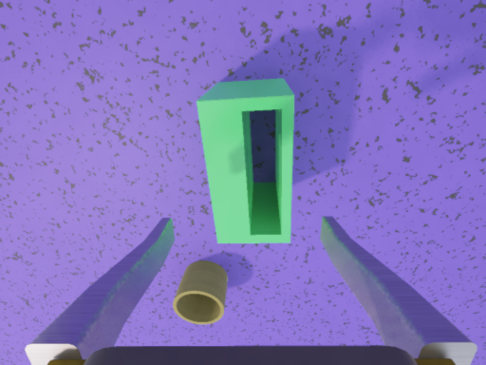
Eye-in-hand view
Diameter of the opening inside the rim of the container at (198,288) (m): 0.049
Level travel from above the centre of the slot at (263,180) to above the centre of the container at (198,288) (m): 0.191
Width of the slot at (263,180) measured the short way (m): 0.022
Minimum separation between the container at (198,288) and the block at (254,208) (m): 0.101
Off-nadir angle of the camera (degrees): 29
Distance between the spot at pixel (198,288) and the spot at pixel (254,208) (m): 0.121
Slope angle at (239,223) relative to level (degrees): 0
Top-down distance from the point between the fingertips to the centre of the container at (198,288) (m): 0.181
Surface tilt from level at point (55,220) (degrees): 0
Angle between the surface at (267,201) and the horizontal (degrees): 90
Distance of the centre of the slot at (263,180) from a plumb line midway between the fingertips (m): 0.011
